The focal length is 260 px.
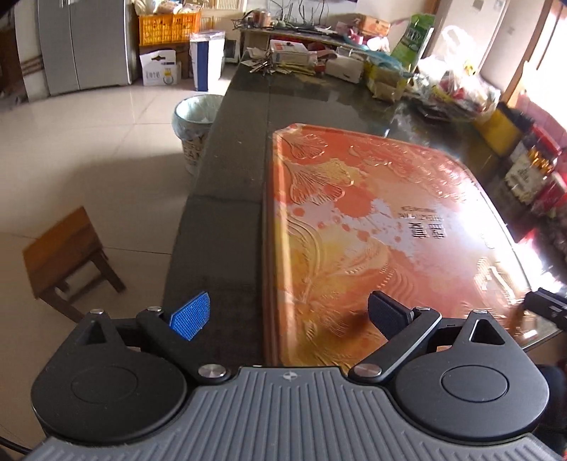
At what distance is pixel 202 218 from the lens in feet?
0.899

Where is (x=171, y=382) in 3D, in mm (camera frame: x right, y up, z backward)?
(-29, -37, -53)

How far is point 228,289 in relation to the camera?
0.762ft

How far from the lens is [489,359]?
5.3 cm

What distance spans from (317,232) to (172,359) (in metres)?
0.135

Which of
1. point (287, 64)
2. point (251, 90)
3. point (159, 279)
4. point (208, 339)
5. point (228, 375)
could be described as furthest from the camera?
point (159, 279)

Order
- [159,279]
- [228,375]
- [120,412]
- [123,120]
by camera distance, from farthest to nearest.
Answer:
[123,120] > [159,279] > [228,375] > [120,412]

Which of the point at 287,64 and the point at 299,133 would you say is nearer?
the point at 299,133

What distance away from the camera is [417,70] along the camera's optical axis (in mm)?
620

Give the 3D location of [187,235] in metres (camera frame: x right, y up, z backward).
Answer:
(-0.105, -0.006, -0.258)

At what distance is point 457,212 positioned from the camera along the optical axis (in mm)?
215

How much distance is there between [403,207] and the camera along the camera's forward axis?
0.683 feet

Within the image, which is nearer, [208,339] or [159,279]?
[208,339]

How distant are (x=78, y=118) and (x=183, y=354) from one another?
1.918 m

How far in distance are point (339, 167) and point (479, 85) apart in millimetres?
716

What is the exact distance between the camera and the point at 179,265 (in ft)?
0.778

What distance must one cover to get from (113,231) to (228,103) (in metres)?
0.697

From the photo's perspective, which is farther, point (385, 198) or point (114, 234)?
point (114, 234)

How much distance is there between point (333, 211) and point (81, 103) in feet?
6.897

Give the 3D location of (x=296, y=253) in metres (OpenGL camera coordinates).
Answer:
(0.004, -0.015, -0.173)

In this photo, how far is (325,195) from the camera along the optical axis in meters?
0.206

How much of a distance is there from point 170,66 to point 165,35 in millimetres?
245

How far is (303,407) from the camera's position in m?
0.049
